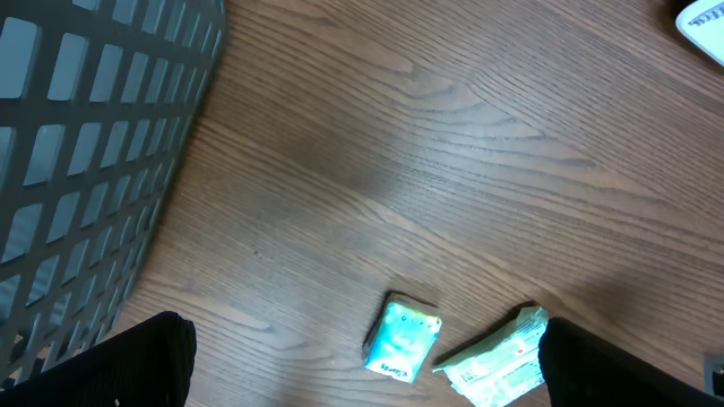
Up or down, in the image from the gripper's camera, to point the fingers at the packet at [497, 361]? down
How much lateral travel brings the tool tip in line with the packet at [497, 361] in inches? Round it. right by 5 in
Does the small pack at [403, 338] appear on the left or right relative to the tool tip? right
